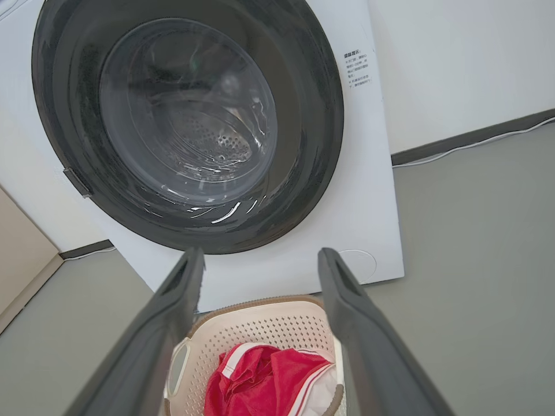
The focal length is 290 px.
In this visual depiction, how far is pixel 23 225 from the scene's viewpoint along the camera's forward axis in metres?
1.314

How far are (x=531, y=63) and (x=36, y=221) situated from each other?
2.091 metres

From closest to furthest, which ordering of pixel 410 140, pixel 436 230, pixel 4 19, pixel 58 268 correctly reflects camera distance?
pixel 4 19 → pixel 436 230 → pixel 410 140 → pixel 58 268

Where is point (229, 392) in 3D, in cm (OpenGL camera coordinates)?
(-8.5, -32.8, -49.2)

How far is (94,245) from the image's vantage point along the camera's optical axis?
1433 millimetres

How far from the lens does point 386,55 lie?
2.694 feet

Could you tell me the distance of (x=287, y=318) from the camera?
0.558 meters

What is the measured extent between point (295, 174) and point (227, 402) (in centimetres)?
41.2

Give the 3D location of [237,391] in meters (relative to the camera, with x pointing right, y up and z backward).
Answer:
(-0.070, -0.322, -0.487)

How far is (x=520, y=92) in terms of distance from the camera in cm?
86.9

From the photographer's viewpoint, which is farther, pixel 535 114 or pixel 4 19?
pixel 535 114

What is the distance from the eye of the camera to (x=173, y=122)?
1.641 ft

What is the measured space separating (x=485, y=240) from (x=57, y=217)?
1.713 meters

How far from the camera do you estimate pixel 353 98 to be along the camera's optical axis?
0.425 meters

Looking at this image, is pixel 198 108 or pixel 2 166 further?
pixel 2 166

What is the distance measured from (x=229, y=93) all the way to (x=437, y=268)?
0.574 meters

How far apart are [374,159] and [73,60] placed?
1.630 feet

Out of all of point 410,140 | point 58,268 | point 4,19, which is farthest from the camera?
point 58,268

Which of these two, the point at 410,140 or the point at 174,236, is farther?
the point at 410,140

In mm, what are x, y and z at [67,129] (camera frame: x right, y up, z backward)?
(-357, 134, -451)

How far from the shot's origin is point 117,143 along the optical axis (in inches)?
19.65

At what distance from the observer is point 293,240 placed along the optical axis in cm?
58.7

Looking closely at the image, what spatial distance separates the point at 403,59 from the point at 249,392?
912 millimetres
